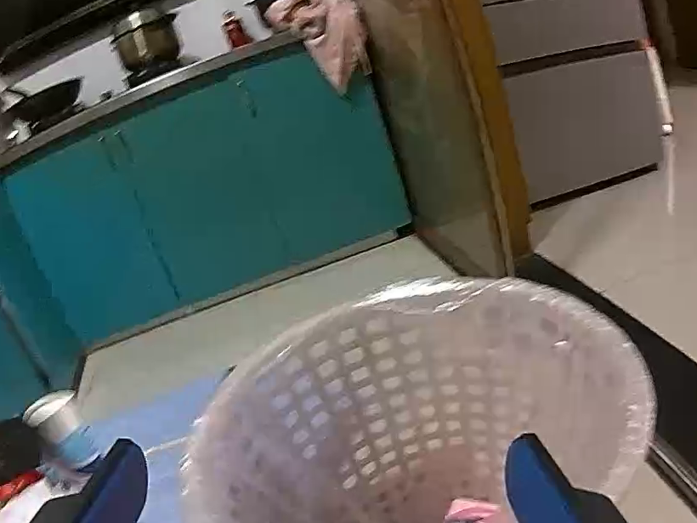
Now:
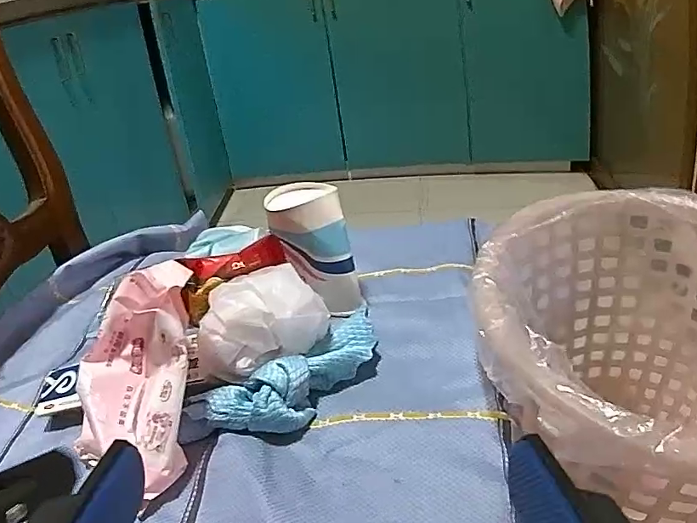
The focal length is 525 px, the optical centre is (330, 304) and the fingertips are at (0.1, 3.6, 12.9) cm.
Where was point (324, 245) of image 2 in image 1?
[90, 442]
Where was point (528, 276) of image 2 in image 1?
[262, 427]
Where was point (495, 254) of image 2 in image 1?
[206, 429]
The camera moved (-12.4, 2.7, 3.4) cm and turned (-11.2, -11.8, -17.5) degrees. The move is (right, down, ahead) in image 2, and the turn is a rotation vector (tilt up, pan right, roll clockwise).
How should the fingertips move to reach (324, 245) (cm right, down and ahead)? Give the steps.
In image 1: (90, 442)
Lens distortion: too large to triangulate
Depth by eye ~ 34.5 cm
Right of the camera = (x - centre x) * depth / focal length = (324 - 330) * 34.5 / 525 = -0.4 cm
Down from the camera = (y - centre y) * depth / focal length = (245 - 304) * 34.5 / 525 = -3.9 cm
Offset = (right, down, depth) - fingertips = (-0.4, -3.9, 34.5) - (0.1, 3.6, 12.9) = (-0.5, -7.5, 21.6) cm
Is that point where the fingertips would close? no
